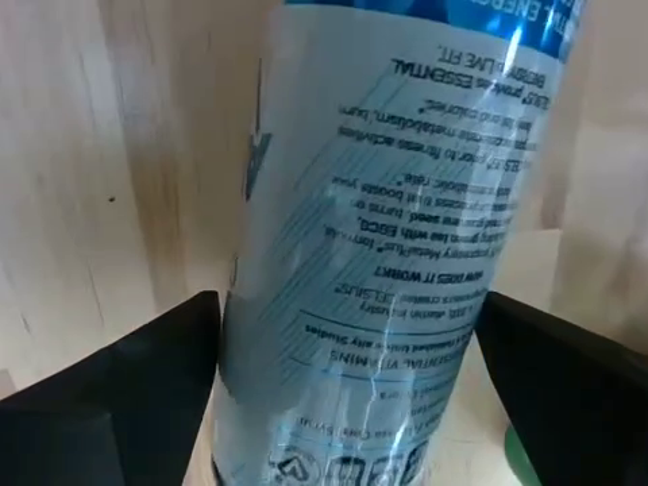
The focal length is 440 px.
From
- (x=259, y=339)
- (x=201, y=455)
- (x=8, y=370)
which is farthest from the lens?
(x=201, y=455)

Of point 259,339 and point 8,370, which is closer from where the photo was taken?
point 259,339

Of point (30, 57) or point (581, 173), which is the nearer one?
point (30, 57)

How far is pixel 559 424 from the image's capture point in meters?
0.077

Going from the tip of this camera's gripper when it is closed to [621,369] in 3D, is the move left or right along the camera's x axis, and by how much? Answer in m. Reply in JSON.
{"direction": "right", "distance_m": 0.036}

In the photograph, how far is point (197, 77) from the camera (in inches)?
4.24

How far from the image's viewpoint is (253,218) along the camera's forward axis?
0.083 m

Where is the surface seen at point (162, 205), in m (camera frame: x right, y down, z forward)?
(-0.043, -0.010, 0.117)

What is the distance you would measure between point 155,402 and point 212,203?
0.201ft

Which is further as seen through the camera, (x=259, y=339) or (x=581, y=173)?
(x=581, y=173)

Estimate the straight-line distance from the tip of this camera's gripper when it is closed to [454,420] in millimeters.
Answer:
87

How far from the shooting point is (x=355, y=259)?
7.5cm

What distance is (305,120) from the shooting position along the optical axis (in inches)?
2.89

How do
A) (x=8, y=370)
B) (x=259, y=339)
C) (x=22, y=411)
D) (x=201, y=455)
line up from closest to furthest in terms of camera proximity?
1. (x=22, y=411)
2. (x=259, y=339)
3. (x=8, y=370)
4. (x=201, y=455)

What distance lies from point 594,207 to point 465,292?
93 millimetres

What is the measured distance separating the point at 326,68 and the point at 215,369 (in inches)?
2.61

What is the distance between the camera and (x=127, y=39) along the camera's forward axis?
101mm

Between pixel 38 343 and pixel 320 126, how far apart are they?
4.23 inches

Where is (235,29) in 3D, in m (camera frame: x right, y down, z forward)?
(-0.022, -0.052, 0.106)

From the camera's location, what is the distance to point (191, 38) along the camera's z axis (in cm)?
10.4

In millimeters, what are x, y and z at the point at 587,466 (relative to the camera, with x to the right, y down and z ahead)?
(42, 36, 71)

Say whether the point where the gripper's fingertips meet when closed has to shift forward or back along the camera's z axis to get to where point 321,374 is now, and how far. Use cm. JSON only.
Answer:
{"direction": "back", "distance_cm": 2.9}

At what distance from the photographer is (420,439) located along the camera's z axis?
90mm

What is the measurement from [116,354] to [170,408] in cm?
1.4

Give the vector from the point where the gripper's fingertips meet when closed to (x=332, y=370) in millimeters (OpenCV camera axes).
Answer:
(-8, 6, -29)

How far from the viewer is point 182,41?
0.341 ft

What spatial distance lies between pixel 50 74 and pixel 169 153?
0.103 feet
